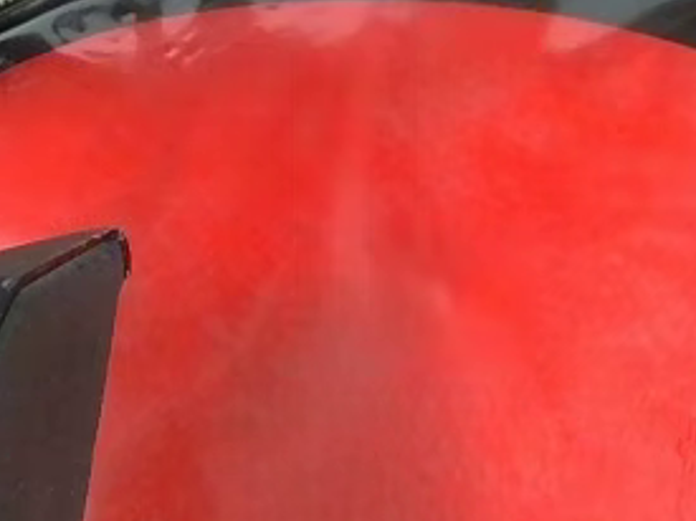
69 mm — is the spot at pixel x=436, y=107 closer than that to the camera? No.
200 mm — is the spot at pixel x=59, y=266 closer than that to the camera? Yes.
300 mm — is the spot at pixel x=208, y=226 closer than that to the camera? Yes.
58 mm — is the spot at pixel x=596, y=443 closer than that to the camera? No.
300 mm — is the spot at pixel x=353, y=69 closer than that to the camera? Yes.
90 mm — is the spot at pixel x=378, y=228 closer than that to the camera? No.
